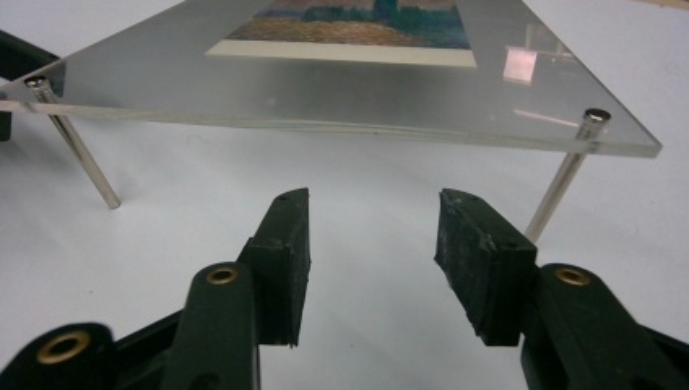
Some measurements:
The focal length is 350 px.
Depth estimate for the spot at x=585, y=56, please. (Unit: meters)
Answer: 0.266 meters
Under 0.12 meters from the camera, the spot at x=179, y=184? Write 1 for yes and 0 for no.
Answer: 0
How distant is the spot at x=483, y=260 from the spot at x=179, y=184, in meters?
Answer: 0.176 meters
Any idea how far the spot at x=585, y=56 is from the spot at x=80, y=290, in meters?
Answer: 0.355 meters
How far from the spot at x=511, y=220 is the spot at x=278, y=278, in meters?
Answer: 0.143 meters
Distance of the spot at x=80, y=290 from the lens, in meters?
Answer: 0.160 meters
